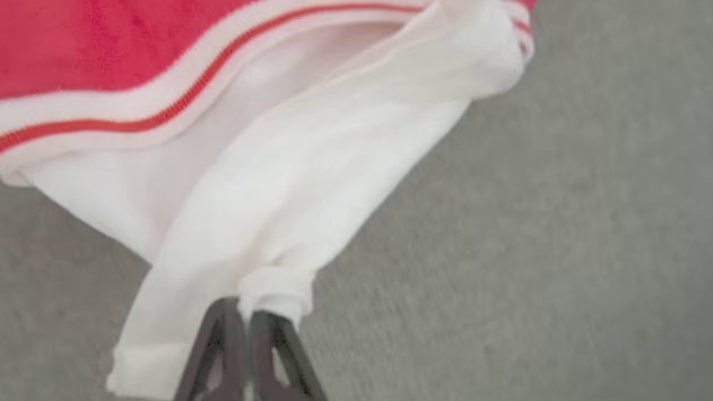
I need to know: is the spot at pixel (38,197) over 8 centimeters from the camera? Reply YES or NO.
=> YES
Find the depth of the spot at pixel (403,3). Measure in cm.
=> approx. 17.0 centimeters
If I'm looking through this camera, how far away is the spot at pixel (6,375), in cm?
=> approx. 15.4 centimeters
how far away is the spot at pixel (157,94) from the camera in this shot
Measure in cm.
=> approx. 14.9 centimeters
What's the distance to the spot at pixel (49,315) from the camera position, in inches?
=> approx. 6.3 inches
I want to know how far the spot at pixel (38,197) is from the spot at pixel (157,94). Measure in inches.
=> approx. 2.2 inches
